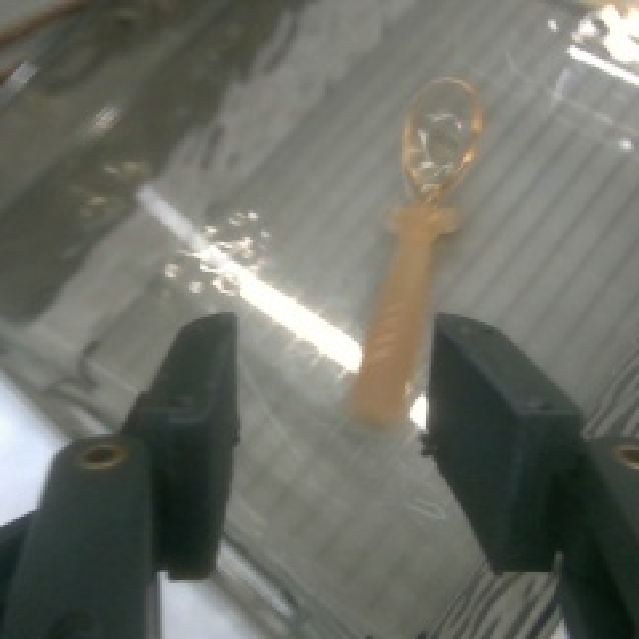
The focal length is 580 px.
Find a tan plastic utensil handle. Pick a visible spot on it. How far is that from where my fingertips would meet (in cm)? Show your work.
Where the fingertips would meet: at (327, 353), depth ~ 11.2 cm
Tan plastic utensil handle: at (422, 219), depth ~ 20.3 cm
Ahead = object depth - fingertip depth = 20.3 - 11.2 = 9.1 cm
Right of the fingertips ~ 4.0 cm
Down from the fingertips ~ -4.2 cm
Total distance = sqrt(ahead**2 + right**2 + down**2) = sqrt(9.1**2 + 4.0**2 + (-4.2)**2) = 10.8 cm
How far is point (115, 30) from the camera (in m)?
0.264
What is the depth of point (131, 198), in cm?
23.3
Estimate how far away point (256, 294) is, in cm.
21.3
